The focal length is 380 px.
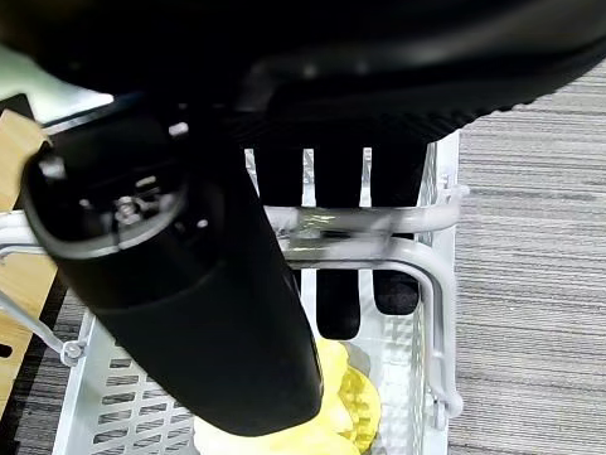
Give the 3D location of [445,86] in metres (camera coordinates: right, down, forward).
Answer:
(0.020, -0.019, 0.054)

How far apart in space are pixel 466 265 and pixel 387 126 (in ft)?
2.145

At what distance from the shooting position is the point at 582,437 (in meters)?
0.505

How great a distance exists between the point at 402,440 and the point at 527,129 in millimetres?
690

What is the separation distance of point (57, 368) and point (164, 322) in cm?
72.7

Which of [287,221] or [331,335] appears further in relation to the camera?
[331,335]

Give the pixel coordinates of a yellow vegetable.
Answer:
[323, 426]

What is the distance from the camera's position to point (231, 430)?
9.3 centimetres

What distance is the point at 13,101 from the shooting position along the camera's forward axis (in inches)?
2.21

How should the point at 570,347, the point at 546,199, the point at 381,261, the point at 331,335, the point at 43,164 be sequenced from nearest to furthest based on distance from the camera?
the point at 43,164
the point at 381,261
the point at 331,335
the point at 570,347
the point at 546,199

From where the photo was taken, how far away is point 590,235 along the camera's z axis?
0.668 metres

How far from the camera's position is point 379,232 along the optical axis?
0.107 metres

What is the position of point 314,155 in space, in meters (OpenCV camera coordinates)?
(0.003, -0.021, 0.117)

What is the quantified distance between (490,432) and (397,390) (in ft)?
0.672

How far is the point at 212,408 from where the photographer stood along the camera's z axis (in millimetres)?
81

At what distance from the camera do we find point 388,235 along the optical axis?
10.8cm

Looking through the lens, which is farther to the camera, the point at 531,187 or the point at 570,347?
the point at 531,187

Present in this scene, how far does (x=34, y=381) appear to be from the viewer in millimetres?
616
